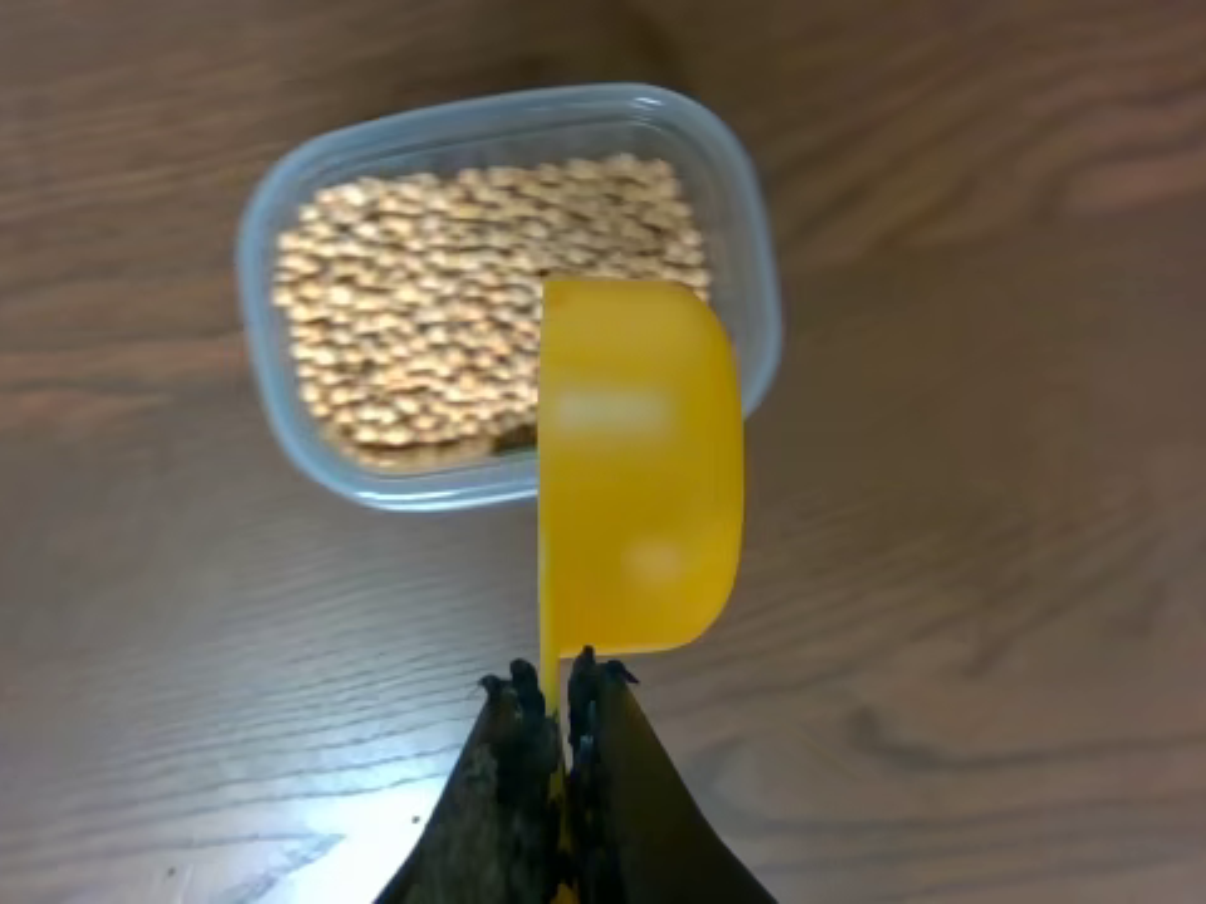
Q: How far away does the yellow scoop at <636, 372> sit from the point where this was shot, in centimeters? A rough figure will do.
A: 10 centimeters.
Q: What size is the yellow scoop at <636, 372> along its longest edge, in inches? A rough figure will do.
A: 2 inches.
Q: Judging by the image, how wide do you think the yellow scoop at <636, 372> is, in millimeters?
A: 27 millimeters.
